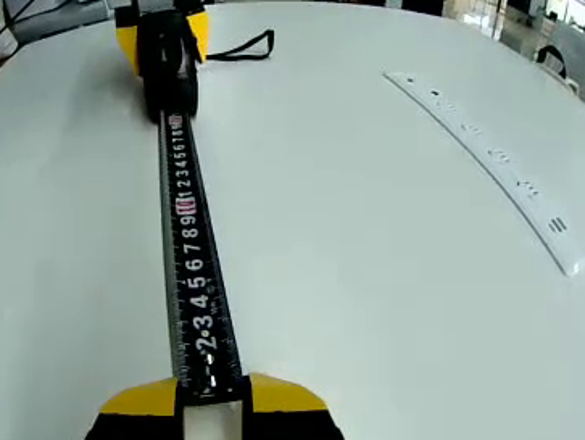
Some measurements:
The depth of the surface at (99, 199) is 8 in.
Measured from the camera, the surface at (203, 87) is 12 in away.
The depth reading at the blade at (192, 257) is 6 in.
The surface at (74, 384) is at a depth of 4 in.
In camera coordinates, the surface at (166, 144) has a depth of 8 in.
